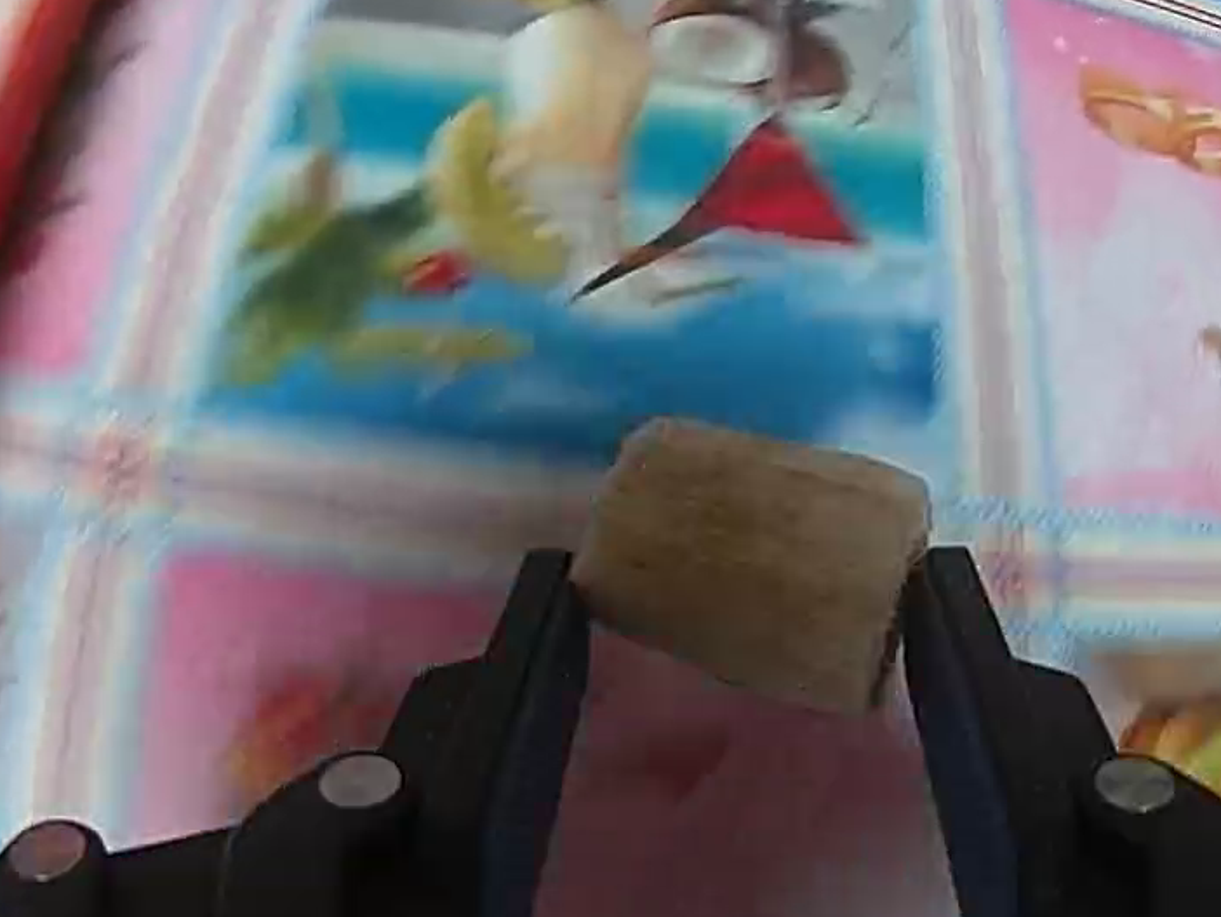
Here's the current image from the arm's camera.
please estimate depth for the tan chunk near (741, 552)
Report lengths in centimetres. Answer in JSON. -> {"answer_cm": 10}
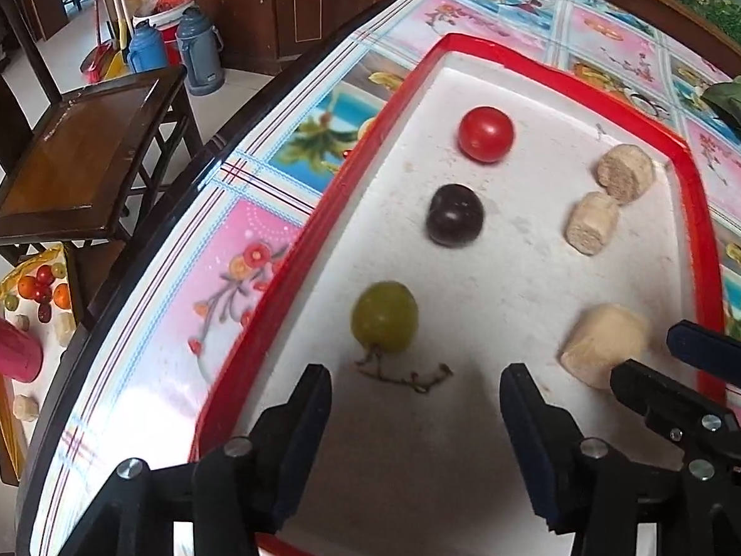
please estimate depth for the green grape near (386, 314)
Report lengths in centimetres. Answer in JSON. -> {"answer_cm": 13}
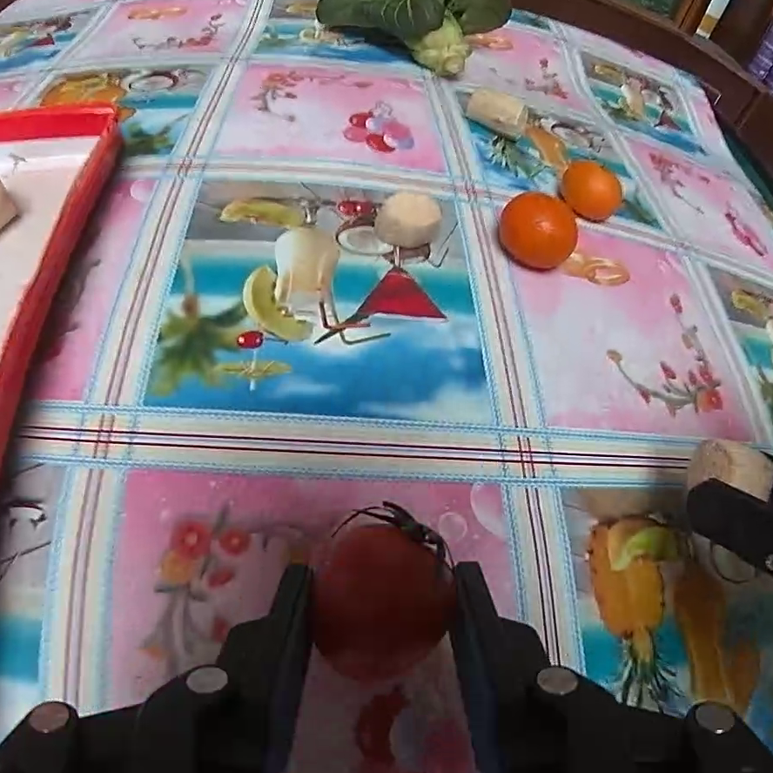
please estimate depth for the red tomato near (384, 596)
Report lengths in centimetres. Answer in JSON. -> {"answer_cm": 10}
